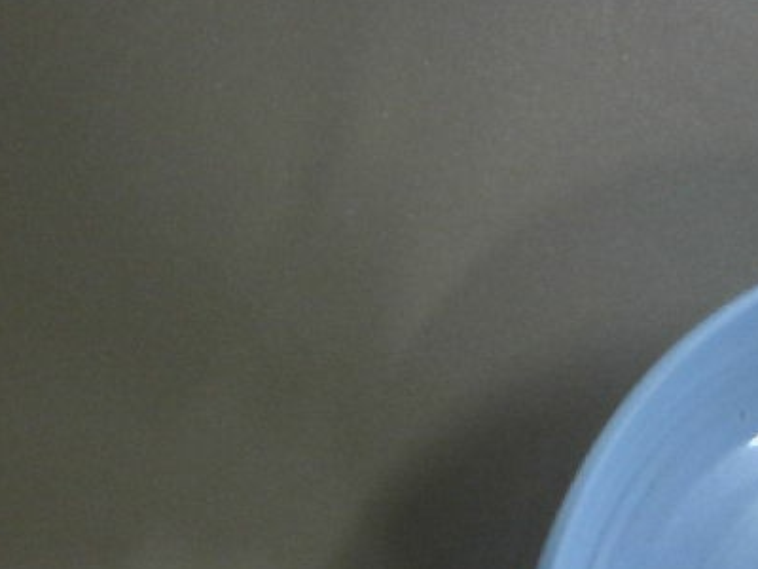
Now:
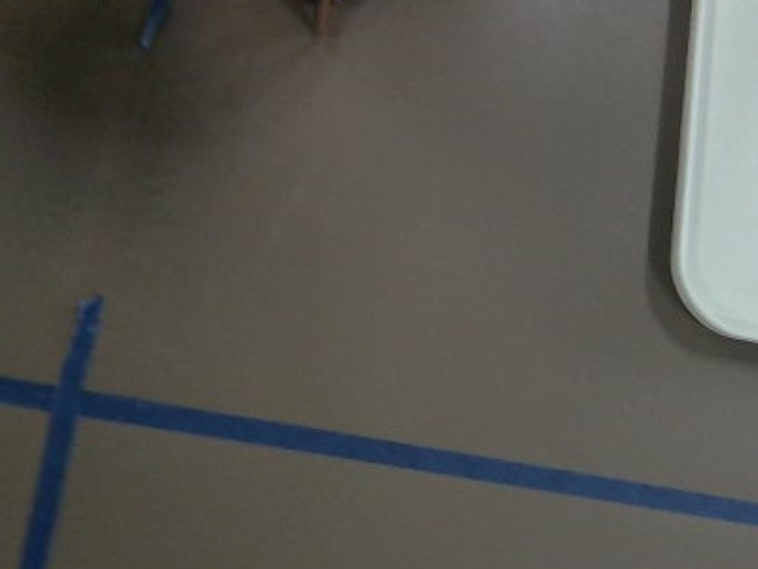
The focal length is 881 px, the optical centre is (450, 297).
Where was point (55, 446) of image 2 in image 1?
out of view
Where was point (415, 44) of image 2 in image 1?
out of view
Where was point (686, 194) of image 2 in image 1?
out of view
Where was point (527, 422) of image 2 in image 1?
out of view
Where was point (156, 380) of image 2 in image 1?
out of view
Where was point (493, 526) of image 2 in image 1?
out of view
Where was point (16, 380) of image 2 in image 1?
out of view
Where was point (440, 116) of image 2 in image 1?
out of view
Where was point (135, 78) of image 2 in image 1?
out of view
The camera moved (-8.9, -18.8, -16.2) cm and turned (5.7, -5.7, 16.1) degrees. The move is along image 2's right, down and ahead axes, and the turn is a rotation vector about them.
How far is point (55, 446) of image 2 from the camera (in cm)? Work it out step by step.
Same point in image 1: out of view, so can't triangulate
Estimated depth: about 33.2 cm
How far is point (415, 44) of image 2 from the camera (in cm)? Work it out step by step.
Same point in image 1: out of view, so can't triangulate
Estimated depth: about 39.7 cm
